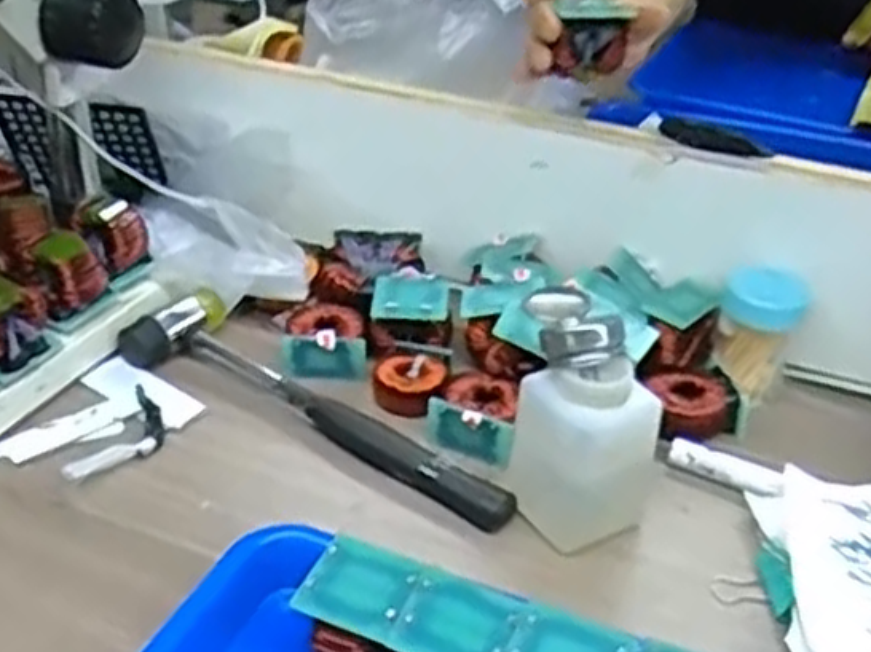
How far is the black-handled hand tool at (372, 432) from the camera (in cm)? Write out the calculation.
Edge pixels: (189, 342), (511, 519)
Real span across the line of sight: about 21.3 cm
Span in the image = sqrt((511 - 189)^2 + (519 - 342)^2) = 367 px
Focal length: about 1070 px
Distance = focal length * real span / span in the image = 1070 * 21.3 / 367 = 62.1 cm
